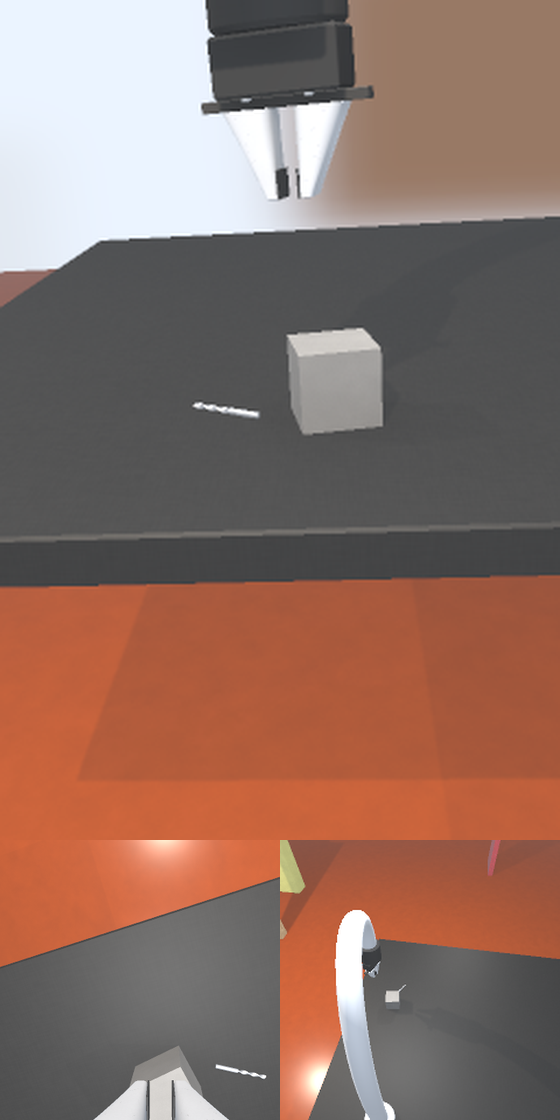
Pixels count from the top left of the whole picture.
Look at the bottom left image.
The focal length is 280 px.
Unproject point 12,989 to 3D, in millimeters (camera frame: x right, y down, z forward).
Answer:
(-129, 11, 294)

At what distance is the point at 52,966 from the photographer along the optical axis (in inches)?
11.27

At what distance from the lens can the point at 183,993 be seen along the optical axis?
0.28 metres

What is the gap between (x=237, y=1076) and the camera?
27.9 cm

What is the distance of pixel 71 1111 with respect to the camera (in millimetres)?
305

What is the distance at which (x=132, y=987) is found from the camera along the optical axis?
0.918 feet

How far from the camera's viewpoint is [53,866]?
3.214 feet

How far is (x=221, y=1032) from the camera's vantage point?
27.5 centimetres

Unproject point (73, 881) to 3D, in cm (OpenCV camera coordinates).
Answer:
(-21.9, -32.3, 97.8)

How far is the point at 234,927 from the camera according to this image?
262mm
